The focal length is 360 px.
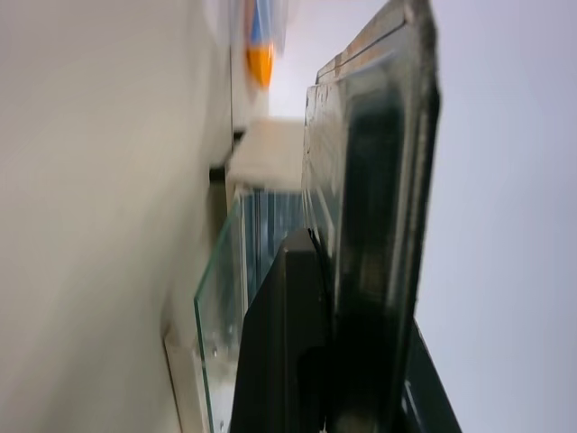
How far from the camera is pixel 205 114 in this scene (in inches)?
11.44

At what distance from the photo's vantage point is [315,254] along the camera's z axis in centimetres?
7.3

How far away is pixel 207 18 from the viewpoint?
0.273 metres

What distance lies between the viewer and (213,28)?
0.944 feet

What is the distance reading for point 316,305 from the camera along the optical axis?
0.063 meters

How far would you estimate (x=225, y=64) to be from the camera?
33.5 centimetres
